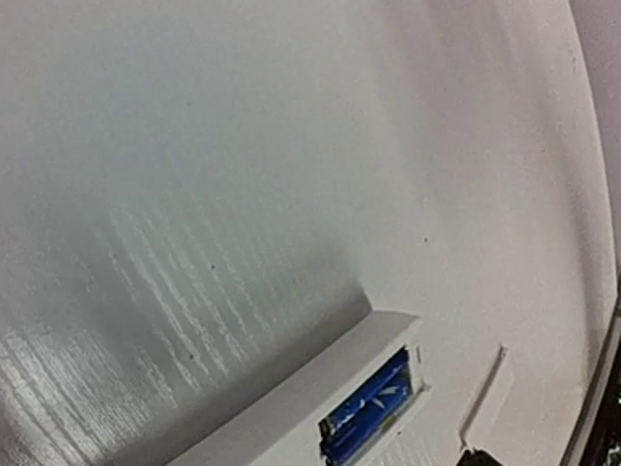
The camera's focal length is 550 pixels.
From the camera, how far is point (275, 108)? [inches] Roughly 6.3 inches
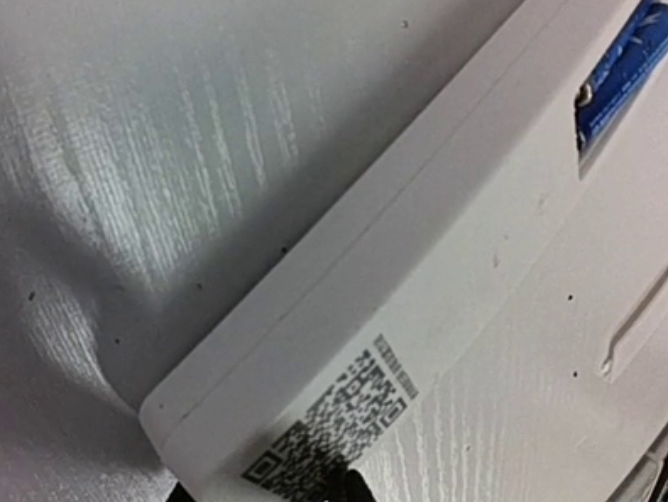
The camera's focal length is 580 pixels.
From the camera, how far is point (26, 484)? [inches] Roughly 3.1 inches
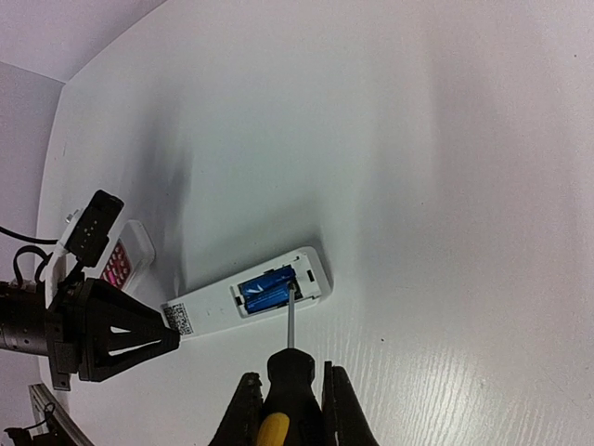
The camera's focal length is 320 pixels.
From the camera, how far is point (24, 333)? [inches] Roughly 6.7 inches
